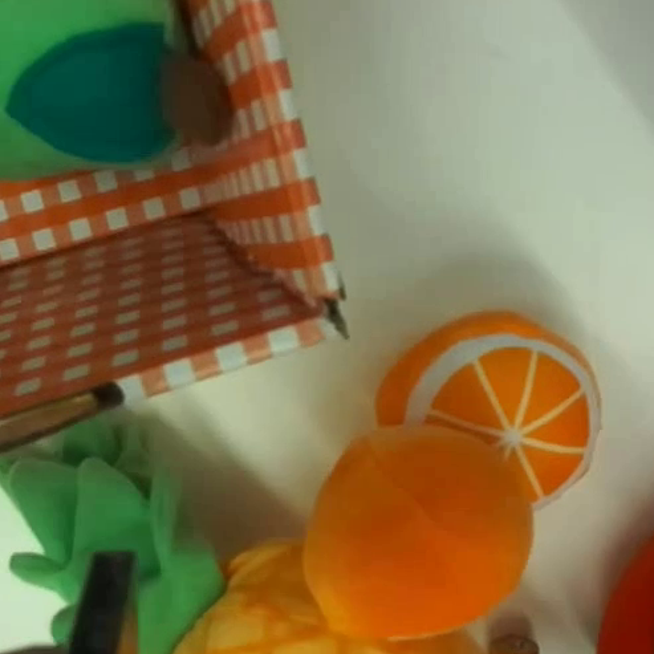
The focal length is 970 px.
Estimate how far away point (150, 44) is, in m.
0.202
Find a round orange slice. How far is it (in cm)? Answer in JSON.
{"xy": [494, 378], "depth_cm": 23.9}
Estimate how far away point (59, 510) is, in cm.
27.0
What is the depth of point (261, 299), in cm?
20.2
